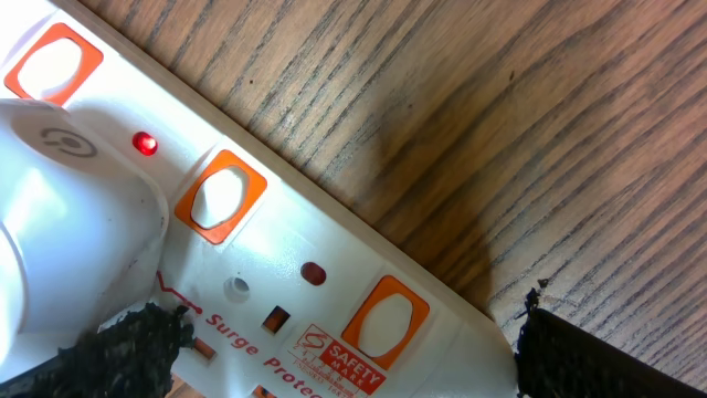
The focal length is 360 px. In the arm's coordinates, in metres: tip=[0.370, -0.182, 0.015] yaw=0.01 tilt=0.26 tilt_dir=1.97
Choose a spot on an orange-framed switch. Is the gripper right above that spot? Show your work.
Orange-framed switch: pixel (389, 291)
Where the gripper would land: (349, 329)
Offset right in the picture ≈ 0.010 m
Offset up in the picture ≈ 0.010 m
Picture right, in the arm's axes = (cos(yaw), sin(yaw)) = (cos(0.01), sin(0.01)) = (1.000, 0.010)
Picture up, in the arm's axes = (-sin(yaw), cos(yaw)) = (-0.010, 1.000)
Move = offset right * picture right + offset up * picture up = 0.010 * (1.000, 0.010) + 0.010 * (-0.010, 1.000) = (0.010, 0.010) m
Goal = tip + move = (0.370, -0.182) + (0.010, 0.010) = (0.380, -0.172) m
Length of the move = sqrt(0.010^2 + 0.010^2) = 0.014 m
Lined up (within 0.02 m)? 0.014 < 0.02, so yes
